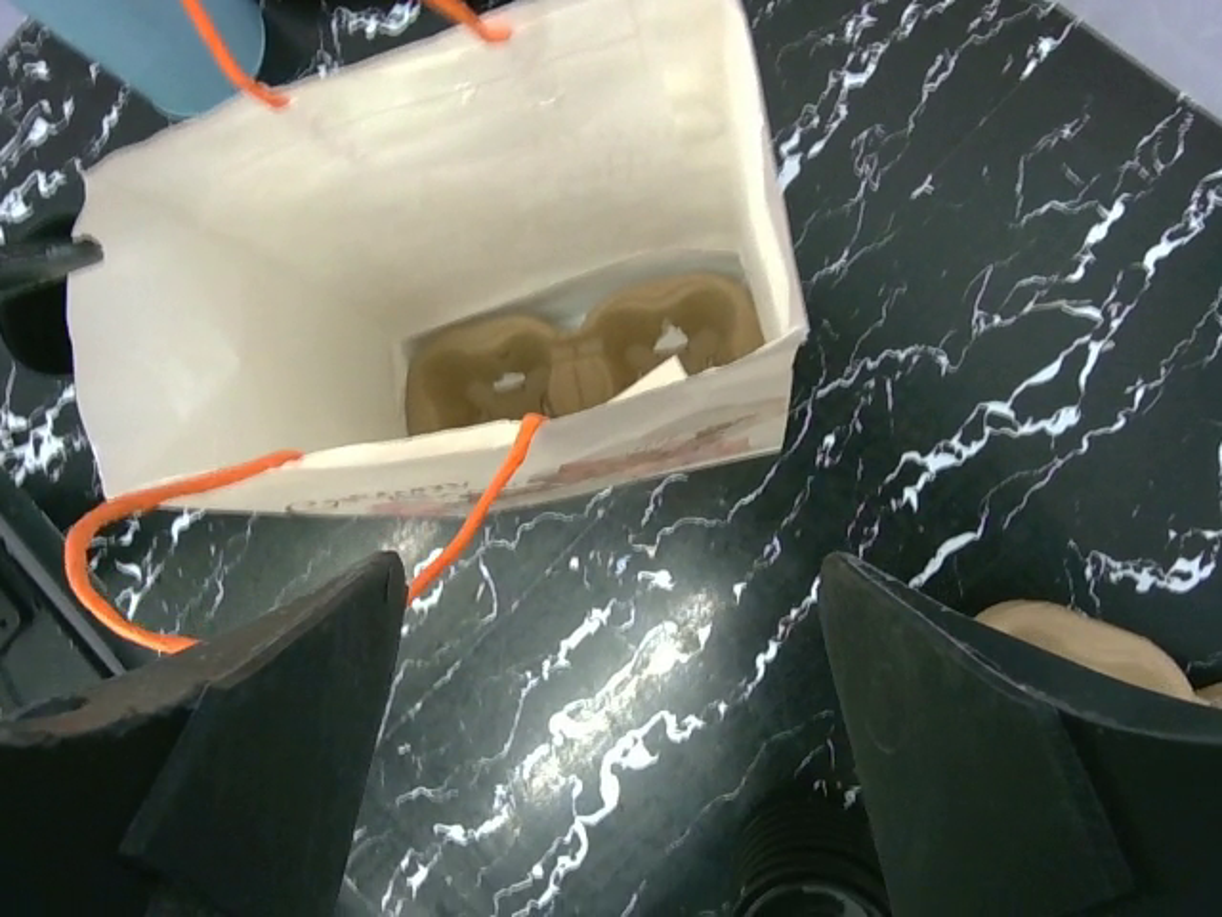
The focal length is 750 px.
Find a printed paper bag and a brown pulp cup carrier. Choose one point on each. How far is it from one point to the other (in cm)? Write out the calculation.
Printed paper bag: pixel (434, 186), depth ≈ 30.5 cm
Brown pulp cup carrier: pixel (506, 367), depth ≈ 46.4 cm
Offset across the image ≈ 5.4 cm
Depth offset = 46.4 − 30.5 = 15.9 cm
Straight-line distance = √(offset across the image² + depth offset²) = √(5.4² + 15.9²) = 16.8 cm
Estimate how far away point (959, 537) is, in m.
0.434
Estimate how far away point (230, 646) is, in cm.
9.4
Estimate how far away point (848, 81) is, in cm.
46.1
